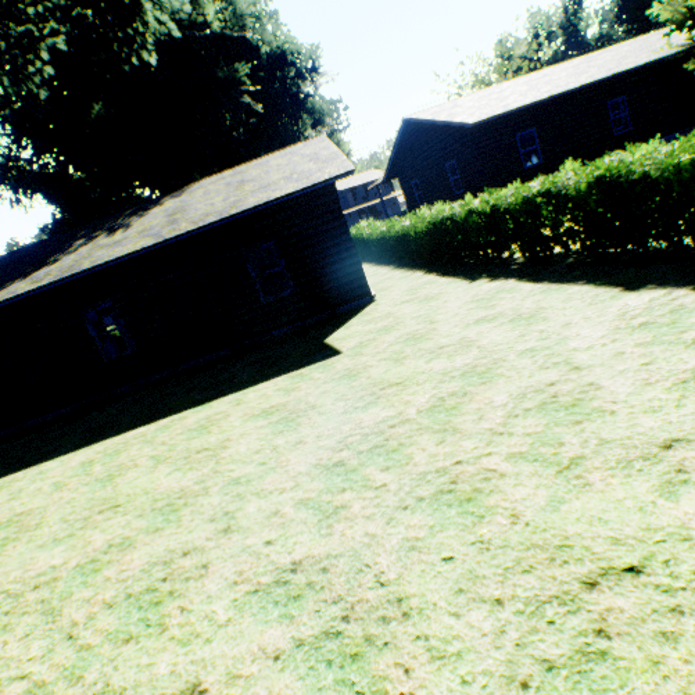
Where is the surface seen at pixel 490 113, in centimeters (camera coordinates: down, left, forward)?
(-1003, -611, 1854)

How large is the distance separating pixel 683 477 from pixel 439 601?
1.80m

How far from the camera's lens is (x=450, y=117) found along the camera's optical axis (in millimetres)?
20044

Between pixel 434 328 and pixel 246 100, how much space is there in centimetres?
2067

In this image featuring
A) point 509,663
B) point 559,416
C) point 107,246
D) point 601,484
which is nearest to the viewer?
point 509,663

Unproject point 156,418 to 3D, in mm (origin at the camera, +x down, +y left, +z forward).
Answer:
(1457, 3988, 9352)

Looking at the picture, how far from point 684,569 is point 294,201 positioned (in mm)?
11820

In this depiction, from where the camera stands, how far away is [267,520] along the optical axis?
424 centimetres

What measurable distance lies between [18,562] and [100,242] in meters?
10.7

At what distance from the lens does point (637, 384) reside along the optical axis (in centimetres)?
414

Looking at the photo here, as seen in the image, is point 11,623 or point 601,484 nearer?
point 601,484

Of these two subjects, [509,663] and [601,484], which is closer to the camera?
[509,663]

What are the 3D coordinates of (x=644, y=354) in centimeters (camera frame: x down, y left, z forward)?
(6, -310, 462)

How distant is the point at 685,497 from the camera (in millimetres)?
2793

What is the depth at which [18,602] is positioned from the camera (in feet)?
14.6

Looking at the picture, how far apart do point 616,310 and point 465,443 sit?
3390mm

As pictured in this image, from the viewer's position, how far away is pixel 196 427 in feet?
25.4

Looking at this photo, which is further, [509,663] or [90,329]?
[90,329]

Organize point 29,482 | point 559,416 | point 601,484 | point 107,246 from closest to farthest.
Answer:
1. point 601,484
2. point 559,416
3. point 29,482
4. point 107,246

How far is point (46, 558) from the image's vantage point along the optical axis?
514 cm

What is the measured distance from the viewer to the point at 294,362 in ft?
31.5

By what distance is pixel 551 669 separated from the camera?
217 cm

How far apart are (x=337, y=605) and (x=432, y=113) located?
2396cm
